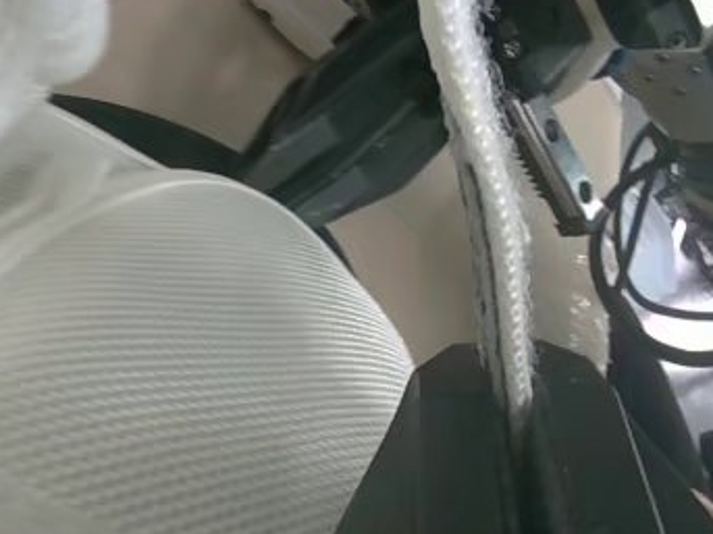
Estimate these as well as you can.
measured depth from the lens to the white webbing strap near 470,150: 7 centimeters
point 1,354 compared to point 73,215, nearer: Point 1,354
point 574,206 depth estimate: 22 centimeters
